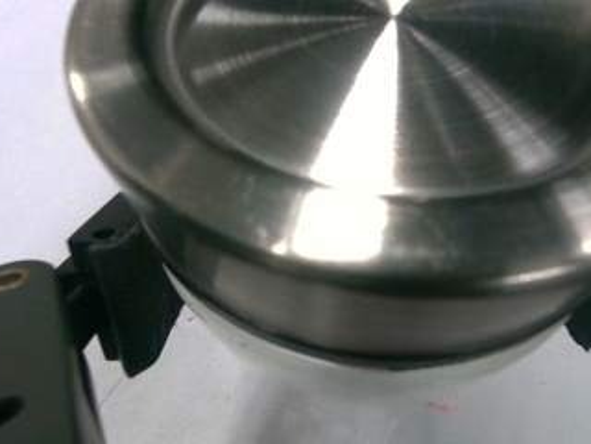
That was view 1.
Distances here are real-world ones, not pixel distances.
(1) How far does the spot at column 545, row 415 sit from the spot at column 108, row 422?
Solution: ~16.8 centimetres
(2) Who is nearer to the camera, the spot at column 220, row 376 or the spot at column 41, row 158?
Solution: the spot at column 220, row 376
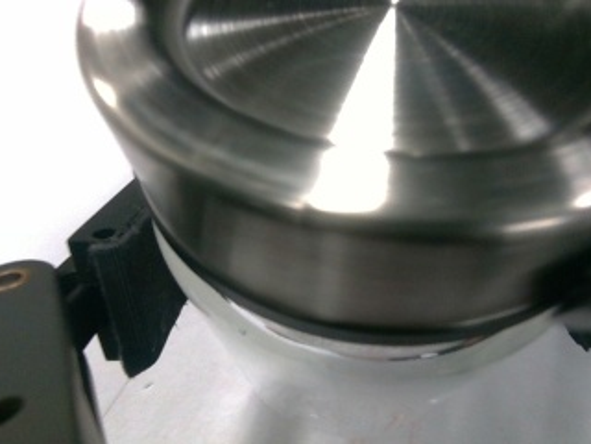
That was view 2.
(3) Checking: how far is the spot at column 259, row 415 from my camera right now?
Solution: ~16.5 centimetres
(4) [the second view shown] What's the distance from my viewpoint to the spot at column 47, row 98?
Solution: ~25.8 centimetres
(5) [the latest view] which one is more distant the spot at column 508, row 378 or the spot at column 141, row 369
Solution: the spot at column 508, row 378
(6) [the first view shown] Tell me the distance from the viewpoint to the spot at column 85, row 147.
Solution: ~22.0 centimetres
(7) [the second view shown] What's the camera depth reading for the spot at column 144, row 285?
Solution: ~8.3 centimetres
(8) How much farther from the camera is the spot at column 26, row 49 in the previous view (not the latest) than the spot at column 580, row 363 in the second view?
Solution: 8.6 centimetres
